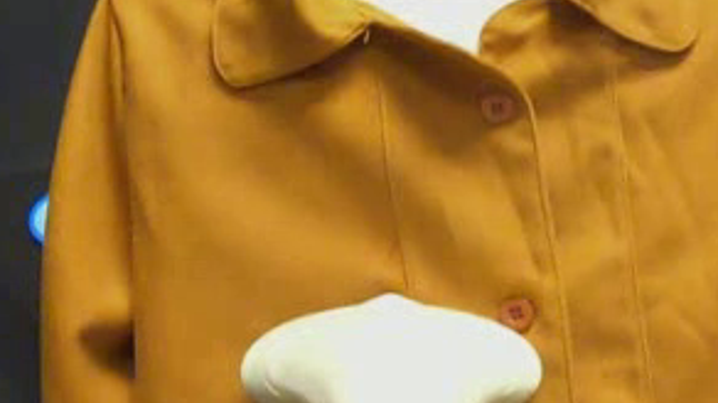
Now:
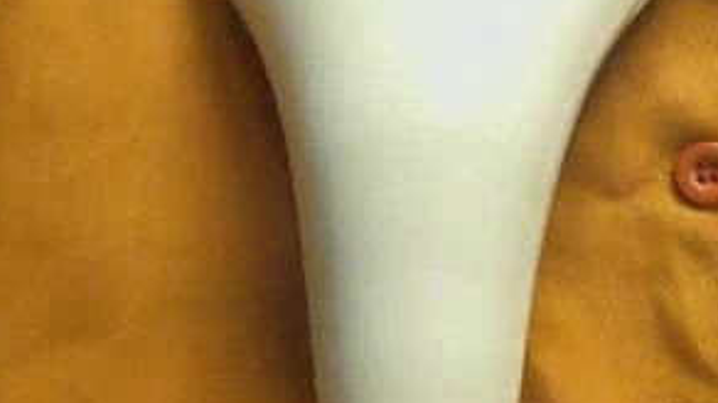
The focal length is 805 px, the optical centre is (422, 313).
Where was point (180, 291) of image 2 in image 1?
out of view
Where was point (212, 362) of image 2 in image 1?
out of view
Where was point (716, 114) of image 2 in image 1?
out of view
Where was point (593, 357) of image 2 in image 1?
out of view
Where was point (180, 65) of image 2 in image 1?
out of view
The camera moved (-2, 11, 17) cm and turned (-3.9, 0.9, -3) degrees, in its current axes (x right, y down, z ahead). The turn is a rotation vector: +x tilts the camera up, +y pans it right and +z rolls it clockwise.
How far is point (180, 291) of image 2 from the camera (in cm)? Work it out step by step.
In image 1: out of view, so can't triangulate
Depth by eye ≈ 17.3 cm
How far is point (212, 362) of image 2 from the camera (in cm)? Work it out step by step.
In image 1: out of view, so can't triangulate
Depth by eye ≈ 17.3 cm
